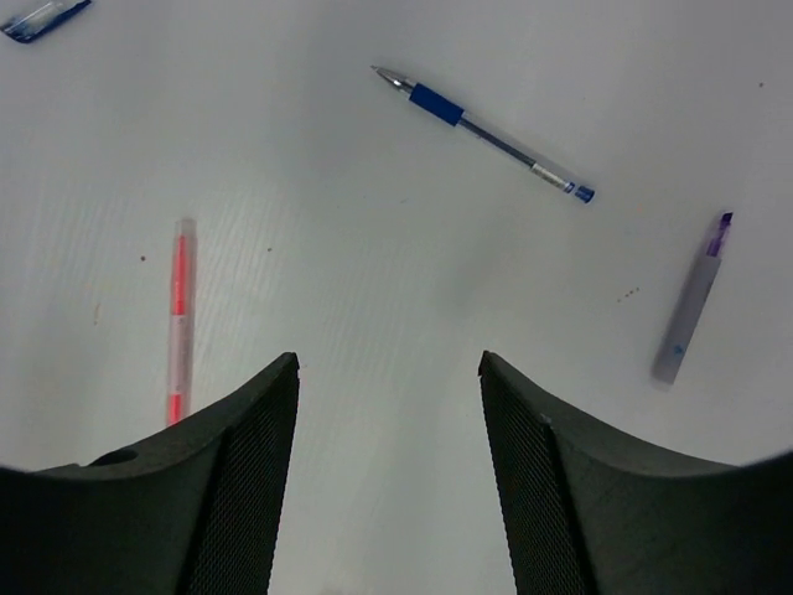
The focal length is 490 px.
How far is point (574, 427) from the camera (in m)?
0.091
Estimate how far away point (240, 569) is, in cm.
9.3
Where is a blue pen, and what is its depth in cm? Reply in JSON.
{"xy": [423, 96], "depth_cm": 25.9}
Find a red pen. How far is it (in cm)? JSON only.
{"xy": [182, 273], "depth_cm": 28.1}
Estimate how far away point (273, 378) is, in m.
0.122
